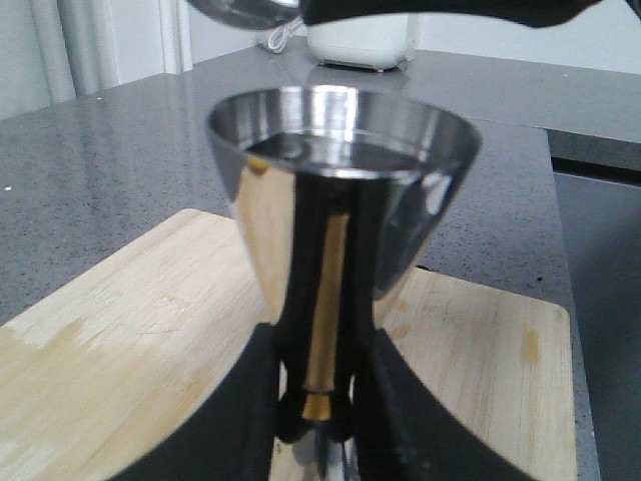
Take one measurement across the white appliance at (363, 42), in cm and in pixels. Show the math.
Actual size ≈ 21.8 cm
Opposite edges: (307, 42), (416, 42)
Size in pixels = 416 - 307 = 109 px
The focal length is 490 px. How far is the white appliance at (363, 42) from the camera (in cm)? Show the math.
Depth = focal length × actual size / size in pixels = 490 × 21.8 / 109 = 98.0 cm
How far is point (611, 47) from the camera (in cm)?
112.6
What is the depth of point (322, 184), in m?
0.073
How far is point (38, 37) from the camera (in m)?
0.627
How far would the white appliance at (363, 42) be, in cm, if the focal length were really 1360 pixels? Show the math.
Depth = focal length × actual size / size in pixels = 1360 × 21.8 / 109 = 272.0 cm
